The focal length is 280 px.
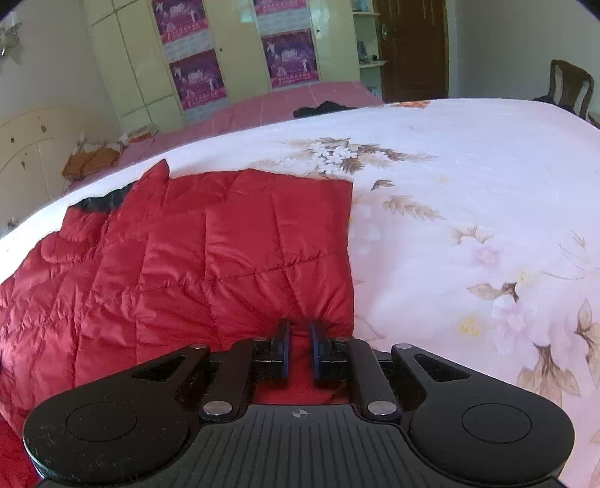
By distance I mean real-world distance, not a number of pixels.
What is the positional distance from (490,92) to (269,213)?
2678mm

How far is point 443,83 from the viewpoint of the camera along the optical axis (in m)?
2.154

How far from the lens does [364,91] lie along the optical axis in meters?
1.311

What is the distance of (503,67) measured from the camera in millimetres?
1424

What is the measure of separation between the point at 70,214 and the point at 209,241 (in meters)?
0.264

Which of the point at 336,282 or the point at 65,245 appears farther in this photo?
the point at 65,245

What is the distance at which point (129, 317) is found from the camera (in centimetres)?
16.8

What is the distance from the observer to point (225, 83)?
1736mm

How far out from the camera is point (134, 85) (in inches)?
61.50

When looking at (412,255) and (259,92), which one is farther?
(259,92)

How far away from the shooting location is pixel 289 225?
19.6 centimetres

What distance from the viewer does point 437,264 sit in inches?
7.17

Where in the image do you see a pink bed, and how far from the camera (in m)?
[285, 101], 1.362 m

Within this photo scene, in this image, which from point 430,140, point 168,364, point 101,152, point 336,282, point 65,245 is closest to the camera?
point 168,364

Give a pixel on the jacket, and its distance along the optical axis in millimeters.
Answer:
(210, 254), 194 millimeters

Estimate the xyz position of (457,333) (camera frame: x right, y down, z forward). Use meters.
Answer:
(0.093, 0.043, 0.145)

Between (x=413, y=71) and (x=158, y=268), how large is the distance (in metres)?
2.832

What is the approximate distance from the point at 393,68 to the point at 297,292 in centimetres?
271.2

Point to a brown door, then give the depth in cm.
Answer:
[411, 48], 190.2 cm

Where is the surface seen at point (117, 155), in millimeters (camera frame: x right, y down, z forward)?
(-1072, -612, 1320)

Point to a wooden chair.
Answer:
(570, 89)
